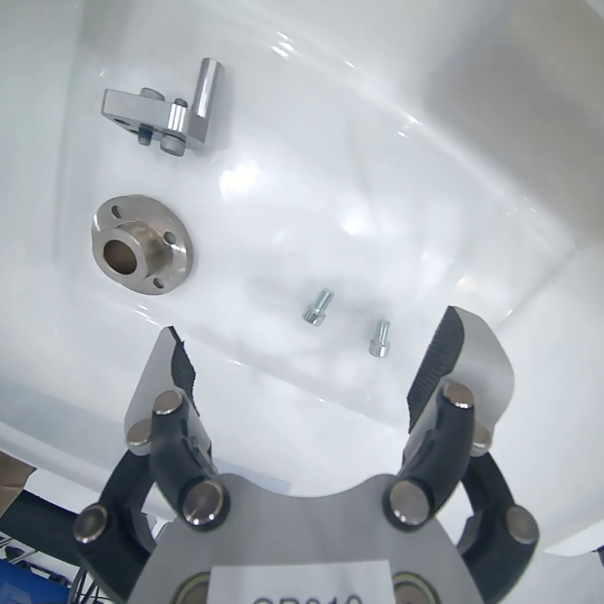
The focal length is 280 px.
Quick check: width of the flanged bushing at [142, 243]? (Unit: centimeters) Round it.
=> 5 centimeters
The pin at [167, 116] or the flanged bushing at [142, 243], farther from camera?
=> the flanged bushing
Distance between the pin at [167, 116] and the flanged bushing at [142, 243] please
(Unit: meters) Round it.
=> 0.06 meters
